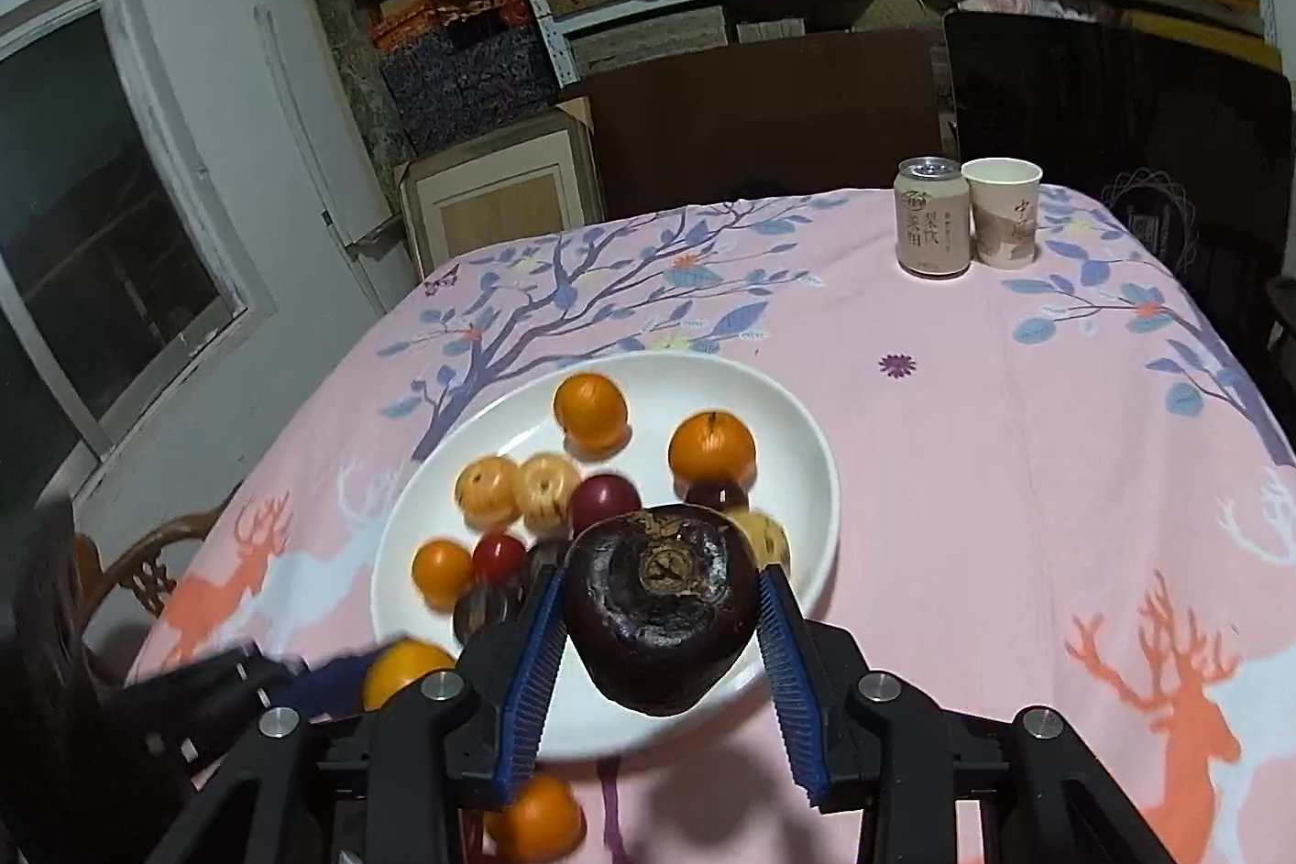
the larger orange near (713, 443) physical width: 0.044 meters.
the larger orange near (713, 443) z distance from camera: 0.284 meters.
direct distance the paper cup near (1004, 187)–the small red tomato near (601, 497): 0.383 meters.
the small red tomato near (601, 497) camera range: 0.274 meters.
